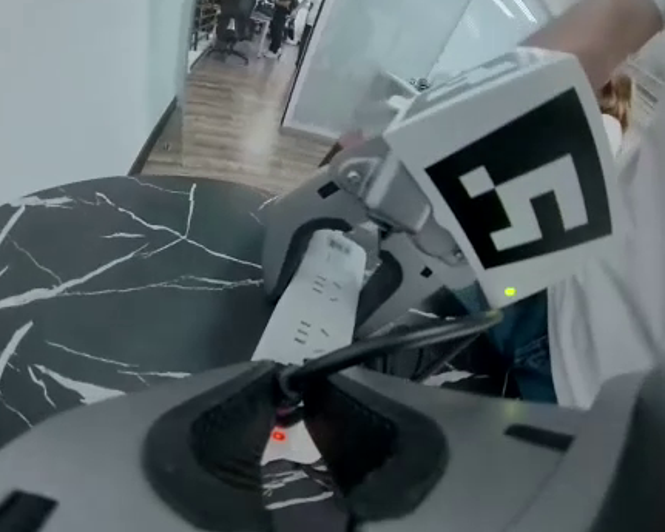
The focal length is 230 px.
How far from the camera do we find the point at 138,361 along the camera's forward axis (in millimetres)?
109

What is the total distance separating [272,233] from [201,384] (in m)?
0.090

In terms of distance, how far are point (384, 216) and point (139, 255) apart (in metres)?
0.175

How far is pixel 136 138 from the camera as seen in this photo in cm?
85.5

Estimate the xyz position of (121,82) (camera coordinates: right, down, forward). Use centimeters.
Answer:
(-78.8, -72.5, 51.0)

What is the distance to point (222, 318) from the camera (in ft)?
0.499

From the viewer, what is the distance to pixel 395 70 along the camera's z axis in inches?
62.95

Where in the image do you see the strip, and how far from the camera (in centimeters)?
(313, 295), 16.2 centimeters

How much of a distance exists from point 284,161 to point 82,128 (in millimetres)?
1344

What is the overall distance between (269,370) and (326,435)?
4.1 cm

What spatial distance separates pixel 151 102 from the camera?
2.984ft

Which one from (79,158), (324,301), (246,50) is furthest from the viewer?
(246,50)

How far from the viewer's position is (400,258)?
5.21 inches

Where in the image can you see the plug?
(287,386)

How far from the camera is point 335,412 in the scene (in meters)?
0.091

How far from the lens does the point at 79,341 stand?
0.091m

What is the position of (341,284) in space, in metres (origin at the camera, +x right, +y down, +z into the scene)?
(0.007, 0.014, 0.179)

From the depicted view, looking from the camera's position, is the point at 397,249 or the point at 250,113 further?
the point at 250,113

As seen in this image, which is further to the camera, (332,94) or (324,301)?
(332,94)
